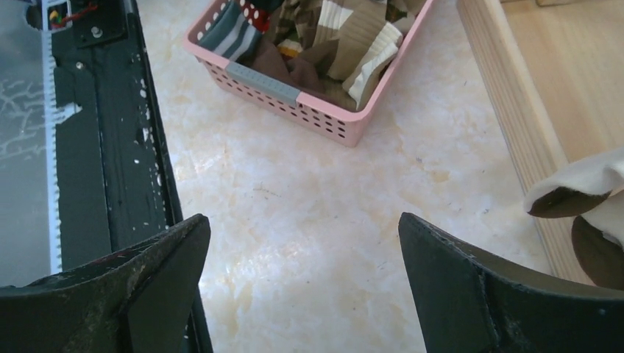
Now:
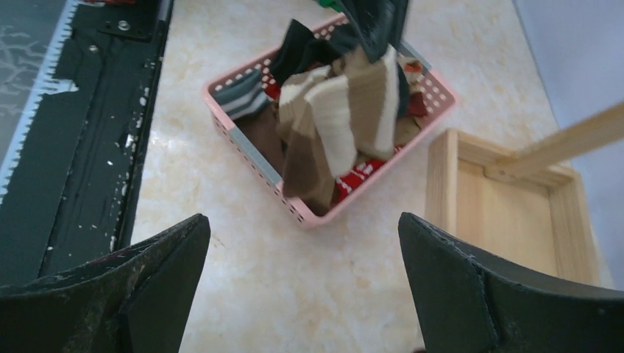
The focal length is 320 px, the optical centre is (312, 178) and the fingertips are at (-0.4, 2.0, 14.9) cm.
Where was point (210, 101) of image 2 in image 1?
[197, 50]
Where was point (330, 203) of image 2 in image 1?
[363, 98]
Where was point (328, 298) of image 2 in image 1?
[408, 206]
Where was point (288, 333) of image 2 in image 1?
[378, 256]
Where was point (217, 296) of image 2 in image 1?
[288, 245]
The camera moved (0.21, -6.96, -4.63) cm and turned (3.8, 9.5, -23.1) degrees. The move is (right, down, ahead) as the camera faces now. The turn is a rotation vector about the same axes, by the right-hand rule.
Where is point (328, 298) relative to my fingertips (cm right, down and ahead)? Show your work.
Same point in image 1: (408, 206)
Lens distortion: small
Without the rotation = (408, 206) rotated by (-3.8, -9.5, 23.1) degrees = (332, 250)
Shift in y = 250 − 298 = -48 px
Pixels from centre = 250 − 178 = 72 px
Depth = (focal length × move down − pixels from centre × move ahead) ÷ shift = (320 × (-6.96) − 72 × (-4.63)) ÷ (-48) = (-2227.2 − (-333.36)) ÷ (-48) = -1893.84 ÷ (-48) = 39.5 cm
Right of the camera ≈ 2.0 cm
Down from the camera ≈ 15.0 cm
Offset = (right, down, depth) − fingertips = (2.0, 15.0, 39.5) − (-0.4, 2.0, 14.9) = (2.4, 13.0, 24.6) cm
Between the fingers? no
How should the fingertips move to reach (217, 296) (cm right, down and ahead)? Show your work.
Same point in image 1: (288, 245)
Lens distortion: small
Without the rotation = (288, 245) rotated by (-3.8, -9.5, 23.1) degrees = (204, 243)
Shift in y = 243 − 296 = -53 px
Pixels from centre = 243 − 178 = 65 px
Depth = (focal length × move down − pixels from centre × move ahead) ÷ shift = (320 × (-6.96) − 65 × (-4.63)) ÷ (-53) = (-2227.2 − (-300.95)) ÷ (-53) = -1926.25 ÷ (-53) = 36.3 cm
Right of the camera = (x − centre x) × depth ÷ focal length = (217 − 312) × 36.3 ÷ 320 = -10.8 cm
Down from the camera = (y − centre y) × depth ÷ focal length = (296 − 178) × 36.3 ÷ 320 = 13.4 cm
Offset = (right, down, depth) − fingertips = (-10.8, 13.4, 36.3) − (-0.4, 2.0, 14.9) = (-10.4, 11.4, 21.4) cm
Between the fingers? no
